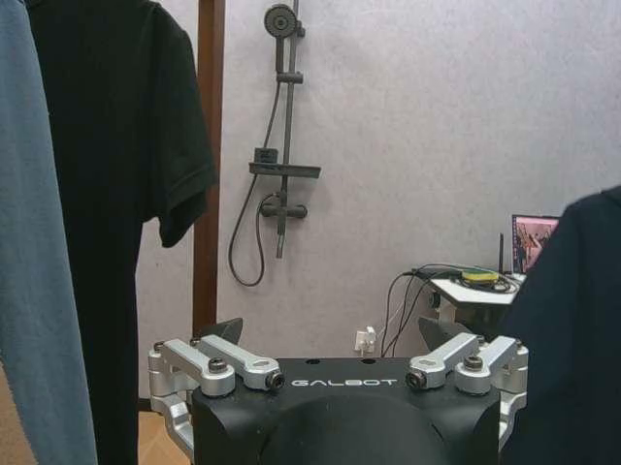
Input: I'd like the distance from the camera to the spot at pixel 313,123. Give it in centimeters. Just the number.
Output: 159.6
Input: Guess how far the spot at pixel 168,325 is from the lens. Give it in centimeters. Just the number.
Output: 168.8
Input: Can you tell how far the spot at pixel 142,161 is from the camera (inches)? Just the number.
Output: 15.5
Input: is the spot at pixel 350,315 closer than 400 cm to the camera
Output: yes
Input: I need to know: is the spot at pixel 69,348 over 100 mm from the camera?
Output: yes
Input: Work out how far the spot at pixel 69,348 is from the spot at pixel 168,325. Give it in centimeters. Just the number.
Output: 152.8
